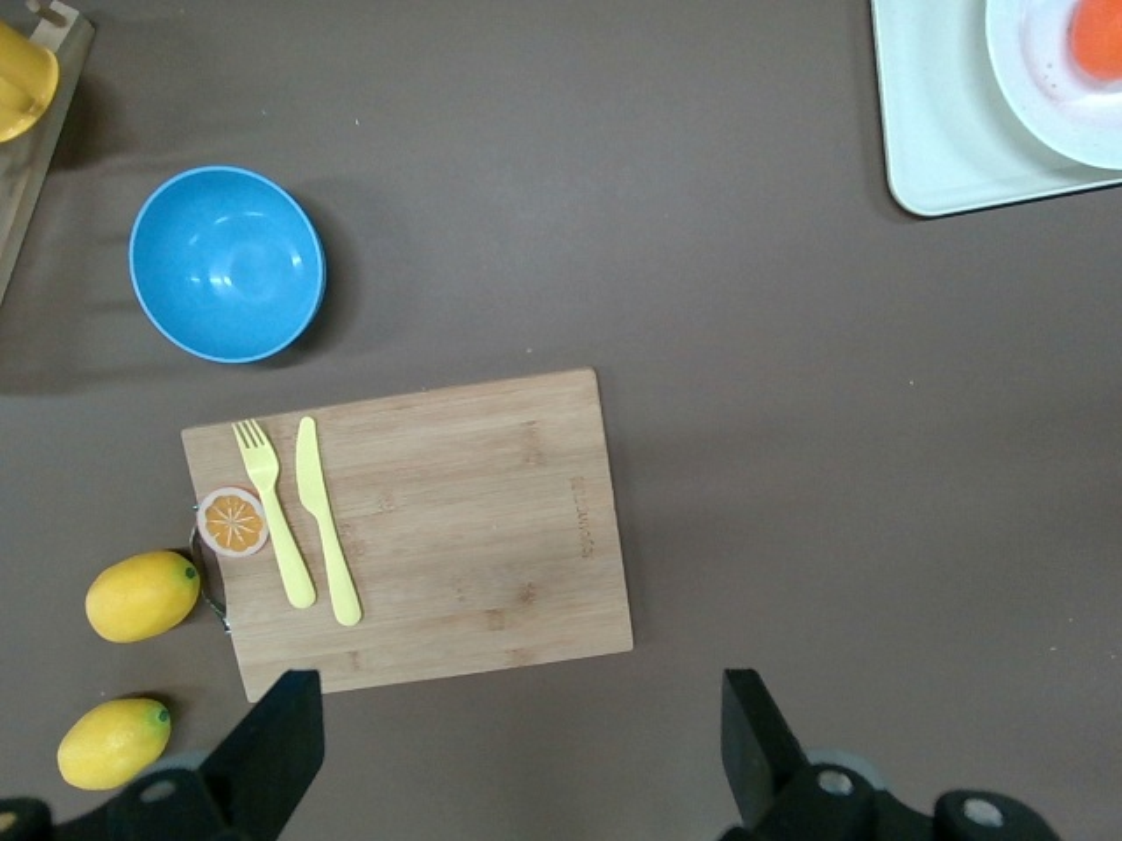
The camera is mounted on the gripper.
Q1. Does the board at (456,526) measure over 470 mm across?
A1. no

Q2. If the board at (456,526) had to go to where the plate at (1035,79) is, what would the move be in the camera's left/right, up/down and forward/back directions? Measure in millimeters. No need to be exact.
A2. right by 441 mm, up by 341 mm and back by 39 mm

